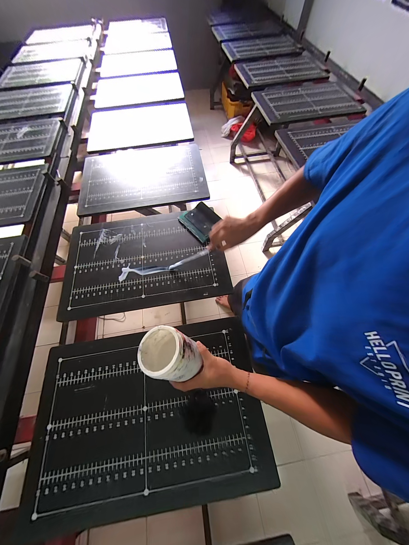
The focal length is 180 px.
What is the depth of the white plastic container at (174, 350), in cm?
42.0
